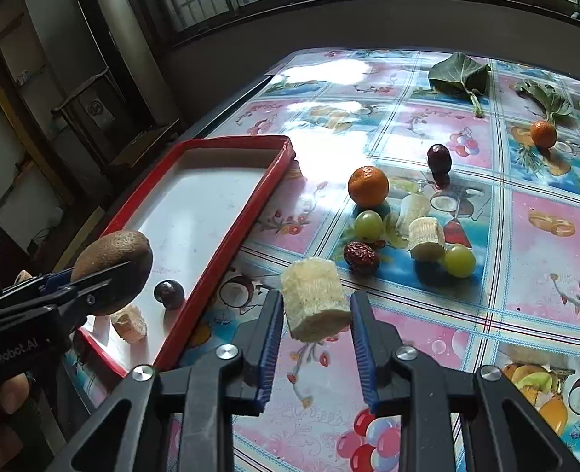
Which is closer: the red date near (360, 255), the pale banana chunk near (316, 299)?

the pale banana chunk

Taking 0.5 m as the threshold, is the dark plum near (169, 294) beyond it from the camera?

no

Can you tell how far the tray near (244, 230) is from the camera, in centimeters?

25.6 cm

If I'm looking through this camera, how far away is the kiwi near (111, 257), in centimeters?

13.9 cm

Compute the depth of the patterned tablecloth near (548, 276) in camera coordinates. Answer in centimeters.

14.9 cm

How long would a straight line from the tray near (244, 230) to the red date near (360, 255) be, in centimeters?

11.0 cm

